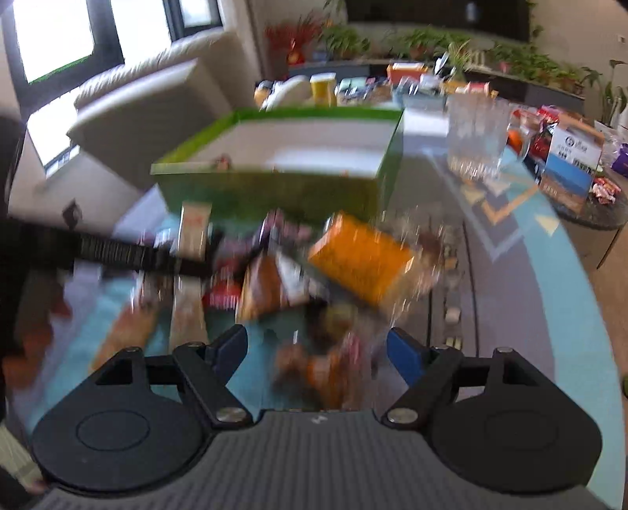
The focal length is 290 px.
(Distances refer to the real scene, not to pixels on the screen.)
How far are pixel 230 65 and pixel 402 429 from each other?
730mm

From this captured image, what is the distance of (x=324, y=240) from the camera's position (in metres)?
0.208

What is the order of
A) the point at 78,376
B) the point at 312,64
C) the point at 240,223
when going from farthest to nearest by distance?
1. the point at 312,64
2. the point at 240,223
3. the point at 78,376

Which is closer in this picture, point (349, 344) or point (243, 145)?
point (349, 344)

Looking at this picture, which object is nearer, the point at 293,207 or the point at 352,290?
the point at 352,290

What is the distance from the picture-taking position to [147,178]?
82.9cm

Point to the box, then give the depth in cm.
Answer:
(283, 184), 24.8 cm

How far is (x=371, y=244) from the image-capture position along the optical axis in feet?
0.618

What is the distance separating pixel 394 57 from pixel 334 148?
2120 millimetres

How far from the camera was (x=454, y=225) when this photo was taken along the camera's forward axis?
257 mm

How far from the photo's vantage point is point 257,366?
7.09 inches

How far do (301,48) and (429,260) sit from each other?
2.438 metres

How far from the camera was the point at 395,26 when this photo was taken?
5.430 ft

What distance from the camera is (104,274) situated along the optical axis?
27.1cm

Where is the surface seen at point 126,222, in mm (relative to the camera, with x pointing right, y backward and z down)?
(-272, -350, -56)

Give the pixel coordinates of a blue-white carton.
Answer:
(571, 165)

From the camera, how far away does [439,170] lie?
33.2 cm

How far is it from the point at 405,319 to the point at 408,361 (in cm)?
10.0

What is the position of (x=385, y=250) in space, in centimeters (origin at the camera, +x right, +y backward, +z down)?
(4.3, -18.2, -0.7)
